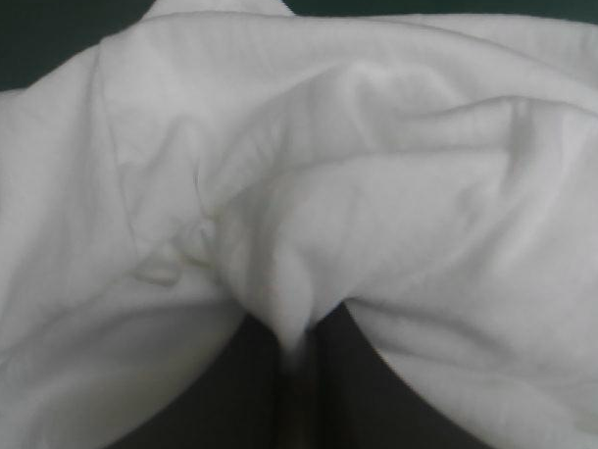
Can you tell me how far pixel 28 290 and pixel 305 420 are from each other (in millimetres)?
82

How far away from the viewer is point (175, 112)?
137mm

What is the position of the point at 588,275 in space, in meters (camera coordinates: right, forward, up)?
(0.070, 0.120, -0.012)

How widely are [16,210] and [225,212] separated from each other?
6.0 centimetres

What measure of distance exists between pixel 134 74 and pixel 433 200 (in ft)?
0.294

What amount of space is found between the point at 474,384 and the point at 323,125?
7.5 cm

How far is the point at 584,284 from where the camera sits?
119 mm

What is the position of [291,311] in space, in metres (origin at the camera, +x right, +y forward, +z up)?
(-0.002, 0.110, -0.019)

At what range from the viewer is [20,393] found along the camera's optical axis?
12.7 centimetres

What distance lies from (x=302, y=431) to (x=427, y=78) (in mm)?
97

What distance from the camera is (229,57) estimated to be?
13.7cm

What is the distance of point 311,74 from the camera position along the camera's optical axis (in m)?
0.137

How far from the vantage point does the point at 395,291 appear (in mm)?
119

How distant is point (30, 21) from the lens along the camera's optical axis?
16.8 centimetres

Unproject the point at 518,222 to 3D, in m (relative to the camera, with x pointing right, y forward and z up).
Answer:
(0.054, 0.122, 0.001)

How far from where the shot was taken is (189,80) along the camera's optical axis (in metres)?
0.138

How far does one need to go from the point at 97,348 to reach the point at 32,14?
122 millimetres

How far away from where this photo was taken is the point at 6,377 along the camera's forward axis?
12.7cm
